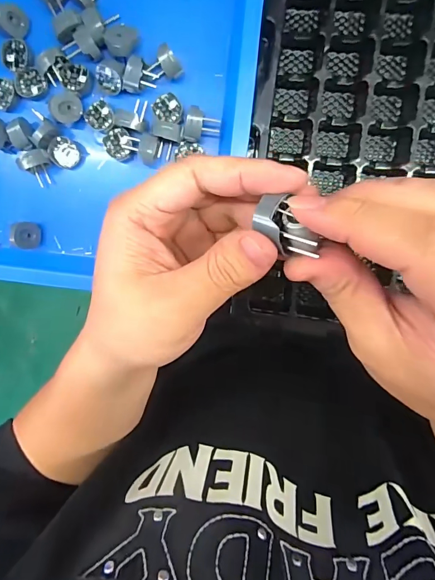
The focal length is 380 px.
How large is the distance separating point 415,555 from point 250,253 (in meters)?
0.188

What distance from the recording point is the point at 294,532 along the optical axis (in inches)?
10.03

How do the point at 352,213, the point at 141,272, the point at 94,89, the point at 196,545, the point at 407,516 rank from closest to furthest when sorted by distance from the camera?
the point at 352,213, the point at 141,272, the point at 196,545, the point at 407,516, the point at 94,89

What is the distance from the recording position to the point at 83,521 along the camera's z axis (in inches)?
9.60

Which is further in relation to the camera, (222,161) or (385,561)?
(385,561)

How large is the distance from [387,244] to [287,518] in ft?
0.651

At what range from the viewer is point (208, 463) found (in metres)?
0.273

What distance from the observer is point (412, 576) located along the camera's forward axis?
22.5 cm

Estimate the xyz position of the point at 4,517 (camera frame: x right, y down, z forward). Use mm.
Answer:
(-136, 141, 255)

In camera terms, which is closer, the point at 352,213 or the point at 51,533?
the point at 352,213

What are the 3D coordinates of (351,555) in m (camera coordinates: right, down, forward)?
(0.073, 0.146, 0.246)

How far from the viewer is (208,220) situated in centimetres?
20.3

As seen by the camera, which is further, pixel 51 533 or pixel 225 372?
pixel 225 372

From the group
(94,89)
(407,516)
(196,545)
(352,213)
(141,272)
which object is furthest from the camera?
(94,89)

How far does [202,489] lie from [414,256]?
197 mm

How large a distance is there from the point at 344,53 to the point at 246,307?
0.231 m

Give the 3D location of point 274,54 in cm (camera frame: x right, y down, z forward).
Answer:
(4.5, -18.7, 28.1)

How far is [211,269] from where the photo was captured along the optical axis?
16.6cm

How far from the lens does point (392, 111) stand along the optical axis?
0.316m

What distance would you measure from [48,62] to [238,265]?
269mm

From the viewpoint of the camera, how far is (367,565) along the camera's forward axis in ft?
0.788

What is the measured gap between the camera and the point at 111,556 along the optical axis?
0.218m

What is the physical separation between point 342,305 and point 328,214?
0.046 metres
